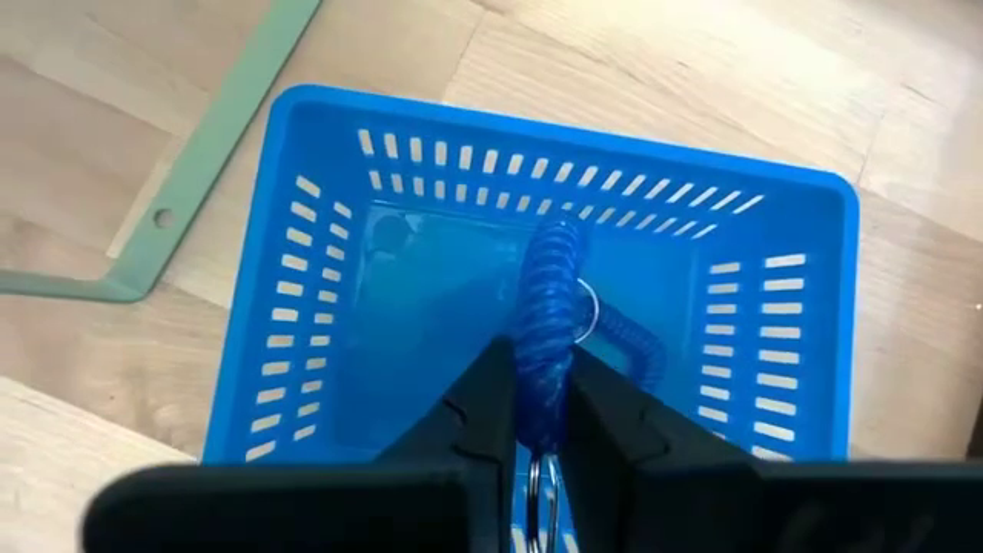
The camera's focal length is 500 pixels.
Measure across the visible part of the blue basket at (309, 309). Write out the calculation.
Actual size ≈ 15.2 cm
Edge pixels: (239, 273), (857, 306)
Apparent size = √((857 − 239)² + (306 − 273)²) = 619 px
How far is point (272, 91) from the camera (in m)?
0.18
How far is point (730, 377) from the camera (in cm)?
16.0
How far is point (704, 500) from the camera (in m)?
0.04
